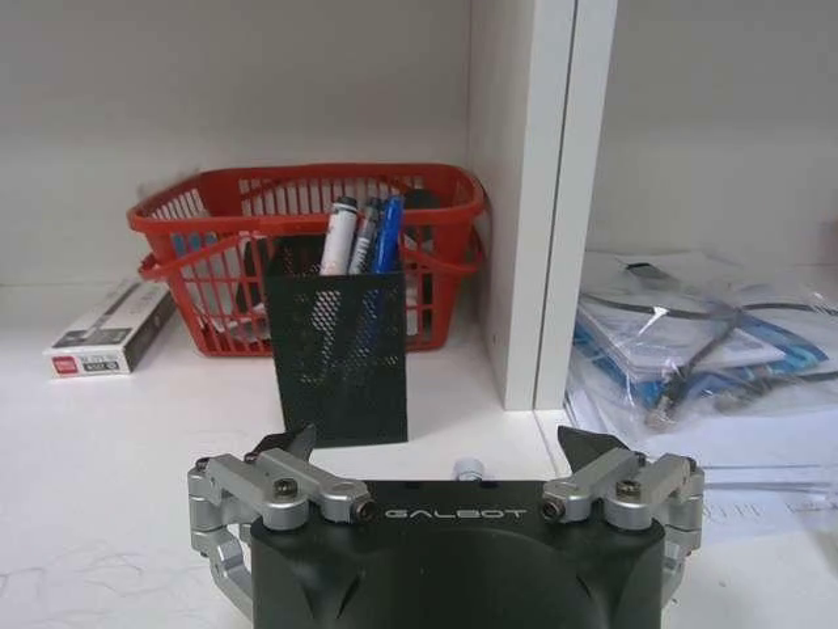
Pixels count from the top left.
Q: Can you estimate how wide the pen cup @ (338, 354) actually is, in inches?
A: Around 2.8 in
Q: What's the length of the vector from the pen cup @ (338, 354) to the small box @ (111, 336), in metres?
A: Around 0.217 m
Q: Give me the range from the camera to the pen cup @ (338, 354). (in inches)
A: Around 10.9 in
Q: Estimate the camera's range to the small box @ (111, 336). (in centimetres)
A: Around 38.6 cm
